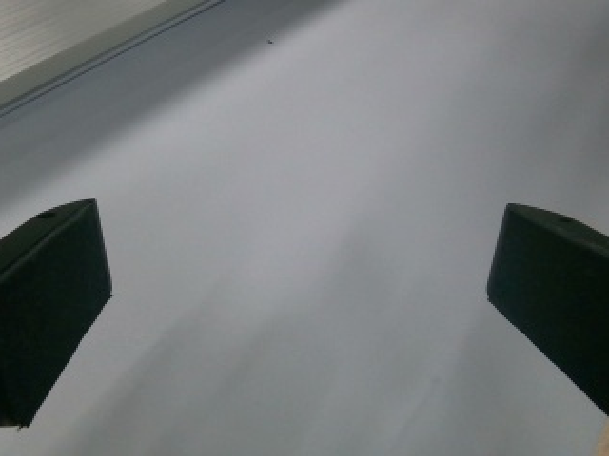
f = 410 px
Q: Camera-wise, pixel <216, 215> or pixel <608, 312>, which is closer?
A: pixel <608, 312>
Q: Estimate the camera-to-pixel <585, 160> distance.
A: about 197 mm
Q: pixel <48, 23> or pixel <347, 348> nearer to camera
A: pixel <347, 348>
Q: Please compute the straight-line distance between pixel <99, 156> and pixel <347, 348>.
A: about 120 mm
